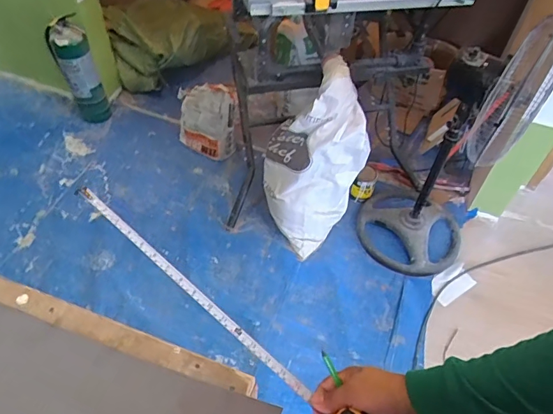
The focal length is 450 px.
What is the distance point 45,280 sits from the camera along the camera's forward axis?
1618 mm

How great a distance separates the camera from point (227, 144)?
2029 mm

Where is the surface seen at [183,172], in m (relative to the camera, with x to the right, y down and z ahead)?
(-0.407, -0.153, 1.986)

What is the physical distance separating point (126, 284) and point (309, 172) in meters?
0.76

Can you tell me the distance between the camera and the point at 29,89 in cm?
232.2

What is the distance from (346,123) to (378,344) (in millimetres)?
755

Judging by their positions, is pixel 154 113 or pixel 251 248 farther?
pixel 154 113

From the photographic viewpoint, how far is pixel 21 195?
1902mm

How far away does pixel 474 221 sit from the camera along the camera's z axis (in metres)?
1.95

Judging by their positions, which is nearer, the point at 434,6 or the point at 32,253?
the point at 434,6

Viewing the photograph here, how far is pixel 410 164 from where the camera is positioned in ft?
7.00

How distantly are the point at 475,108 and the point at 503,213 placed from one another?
0.89 m

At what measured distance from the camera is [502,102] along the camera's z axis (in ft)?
4.16

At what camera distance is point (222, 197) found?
1924 millimetres

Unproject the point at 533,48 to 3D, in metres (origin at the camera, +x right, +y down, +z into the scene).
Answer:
(0.679, -0.420, 1.163)

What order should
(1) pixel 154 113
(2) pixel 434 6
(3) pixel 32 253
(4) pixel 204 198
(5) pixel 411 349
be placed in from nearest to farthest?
(2) pixel 434 6 < (5) pixel 411 349 < (3) pixel 32 253 < (4) pixel 204 198 < (1) pixel 154 113

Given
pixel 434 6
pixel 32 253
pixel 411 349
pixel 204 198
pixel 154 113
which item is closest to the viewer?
pixel 434 6

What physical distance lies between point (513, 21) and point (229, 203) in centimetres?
190.2

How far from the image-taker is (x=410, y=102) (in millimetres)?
2331

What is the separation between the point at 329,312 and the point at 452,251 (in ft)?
1.99

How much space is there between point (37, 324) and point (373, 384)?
1.622ft

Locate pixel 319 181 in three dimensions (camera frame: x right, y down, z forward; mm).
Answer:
(154, -90, 1602)

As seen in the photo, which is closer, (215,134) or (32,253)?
(32,253)
